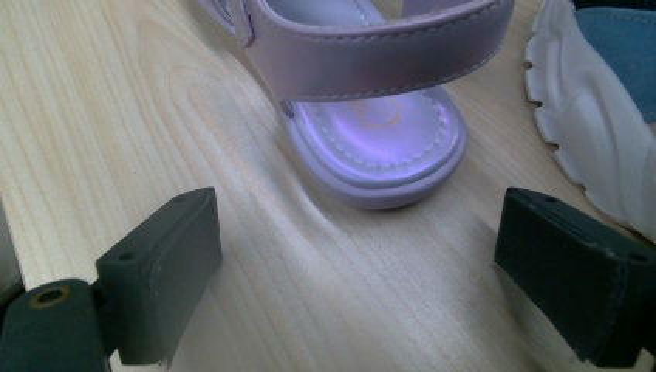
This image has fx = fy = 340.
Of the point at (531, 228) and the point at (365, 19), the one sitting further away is the point at (365, 19).
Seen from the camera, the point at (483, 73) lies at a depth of 5.3 inches.
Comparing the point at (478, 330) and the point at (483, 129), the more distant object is the point at (483, 129).
